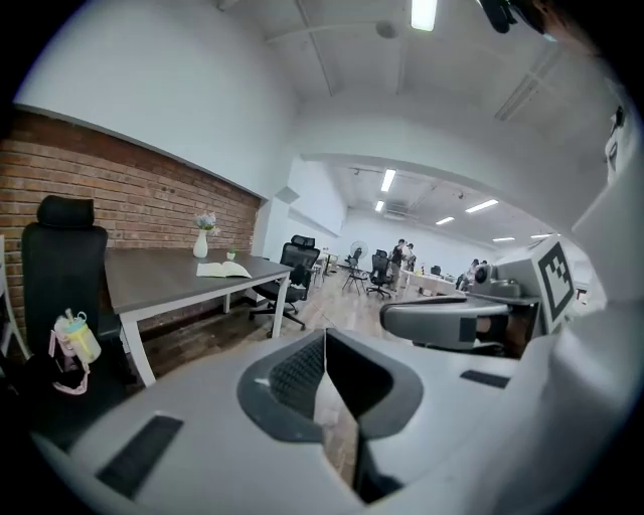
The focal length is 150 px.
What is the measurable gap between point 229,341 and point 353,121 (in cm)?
284.1

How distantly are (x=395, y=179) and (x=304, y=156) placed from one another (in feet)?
9.652

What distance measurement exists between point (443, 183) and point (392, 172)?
5.014 ft

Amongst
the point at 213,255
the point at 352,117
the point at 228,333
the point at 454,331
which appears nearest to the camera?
the point at 454,331

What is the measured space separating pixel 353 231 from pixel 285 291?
4.563 metres

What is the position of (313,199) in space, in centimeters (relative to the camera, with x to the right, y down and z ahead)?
(-20.5, -123.0, 311.6)

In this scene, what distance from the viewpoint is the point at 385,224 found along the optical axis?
5171mm

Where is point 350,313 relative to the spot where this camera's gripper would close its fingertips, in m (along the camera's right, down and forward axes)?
(0.444, 0.868, 2.280)

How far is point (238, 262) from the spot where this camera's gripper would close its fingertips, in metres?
1.186

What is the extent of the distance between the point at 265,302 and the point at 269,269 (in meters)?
1.134

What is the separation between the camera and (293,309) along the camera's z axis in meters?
1.884

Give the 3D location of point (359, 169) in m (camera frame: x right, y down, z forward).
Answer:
(0.929, -2.236, 3.495)

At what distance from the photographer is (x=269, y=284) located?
1.560 m

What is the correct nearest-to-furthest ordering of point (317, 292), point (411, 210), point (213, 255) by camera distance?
point (213, 255) < point (317, 292) < point (411, 210)

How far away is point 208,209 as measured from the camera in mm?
1171

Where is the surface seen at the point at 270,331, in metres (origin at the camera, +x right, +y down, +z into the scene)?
(-0.561, 0.788, 1.473)

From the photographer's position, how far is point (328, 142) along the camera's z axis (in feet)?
5.418

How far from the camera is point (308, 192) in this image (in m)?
2.818

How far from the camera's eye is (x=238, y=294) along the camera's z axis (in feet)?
5.793

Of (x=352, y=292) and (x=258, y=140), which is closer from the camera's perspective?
(x=258, y=140)

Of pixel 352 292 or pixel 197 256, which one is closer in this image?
pixel 197 256

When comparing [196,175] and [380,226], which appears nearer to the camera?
[196,175]

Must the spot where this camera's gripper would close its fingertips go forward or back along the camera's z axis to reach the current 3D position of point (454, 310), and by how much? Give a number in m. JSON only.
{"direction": "back", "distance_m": 0.024}

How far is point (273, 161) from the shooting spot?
1644 mm

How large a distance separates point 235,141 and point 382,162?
1.606 metres

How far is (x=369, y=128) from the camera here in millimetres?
1514

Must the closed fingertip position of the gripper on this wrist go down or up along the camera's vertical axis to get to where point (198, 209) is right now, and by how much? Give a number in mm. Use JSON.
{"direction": "up", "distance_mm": 467}
